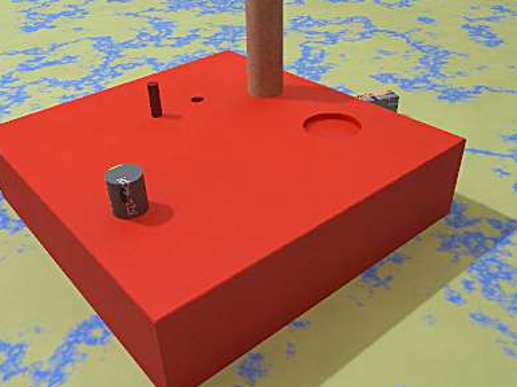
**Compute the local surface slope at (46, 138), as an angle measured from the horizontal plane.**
approximately 0 degrees

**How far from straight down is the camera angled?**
approximately 56 degrees

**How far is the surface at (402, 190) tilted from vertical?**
approximately 0 degrees

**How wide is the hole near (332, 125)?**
approximately 2.9 centimetres

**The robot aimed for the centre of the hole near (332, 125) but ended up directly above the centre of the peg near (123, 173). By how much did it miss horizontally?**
approximately 11.2 centimetres

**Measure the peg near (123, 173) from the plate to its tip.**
approximately 1.7 centimetres

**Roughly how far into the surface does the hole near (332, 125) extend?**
approximately 0.4 centimetres

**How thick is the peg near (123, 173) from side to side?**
approximately 1.5 centimetres

